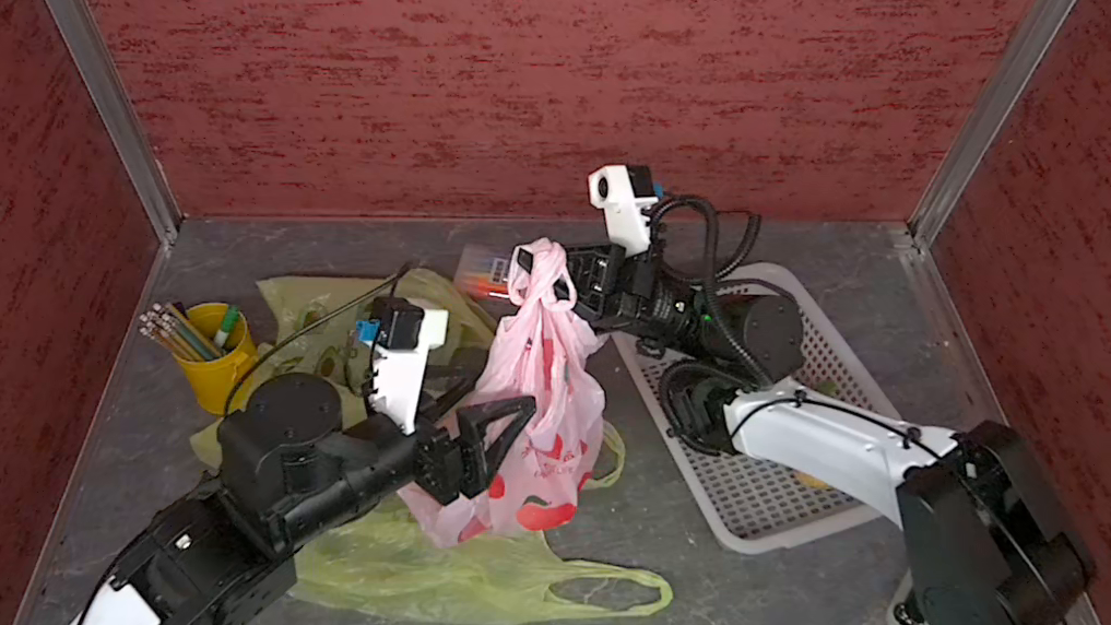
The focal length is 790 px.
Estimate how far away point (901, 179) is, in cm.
120.3
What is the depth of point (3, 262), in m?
0.866
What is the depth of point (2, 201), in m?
0.868
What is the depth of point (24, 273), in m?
0.908
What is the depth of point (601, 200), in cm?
67.6
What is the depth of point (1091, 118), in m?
0.922
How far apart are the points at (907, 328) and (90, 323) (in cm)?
112.4
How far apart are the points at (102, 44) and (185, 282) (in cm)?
34.0
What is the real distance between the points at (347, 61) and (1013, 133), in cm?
89.9
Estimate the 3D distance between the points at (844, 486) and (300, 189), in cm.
92.1
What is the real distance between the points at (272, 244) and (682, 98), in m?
0.641
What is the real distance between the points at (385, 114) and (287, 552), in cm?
74.0
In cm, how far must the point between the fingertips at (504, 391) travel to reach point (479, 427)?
8.9
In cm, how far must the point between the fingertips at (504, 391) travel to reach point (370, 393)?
13.0
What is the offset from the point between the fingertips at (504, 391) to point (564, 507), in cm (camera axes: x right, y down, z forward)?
5.4, 11.4, 7.5
